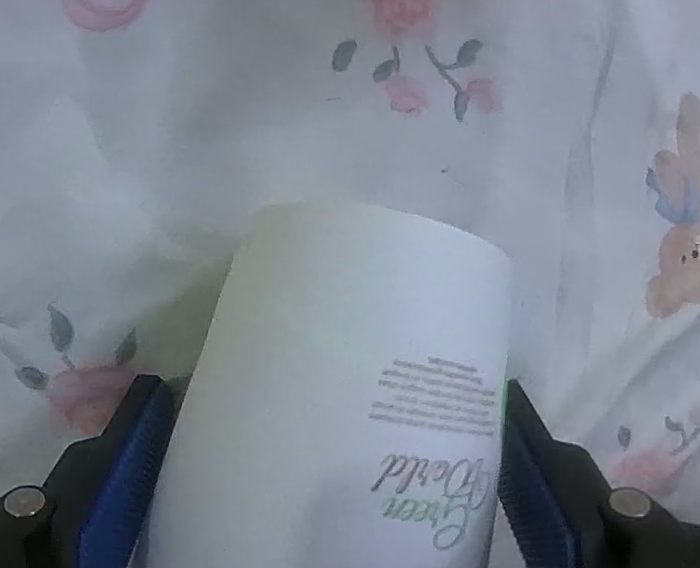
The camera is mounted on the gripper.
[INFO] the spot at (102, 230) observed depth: 4.4 in
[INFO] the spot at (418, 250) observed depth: 3.5 in
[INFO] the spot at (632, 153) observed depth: 6.3 in
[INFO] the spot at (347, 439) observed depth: 3.2 in
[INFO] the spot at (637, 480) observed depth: 6.3 in
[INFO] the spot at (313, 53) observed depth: 4.9 in
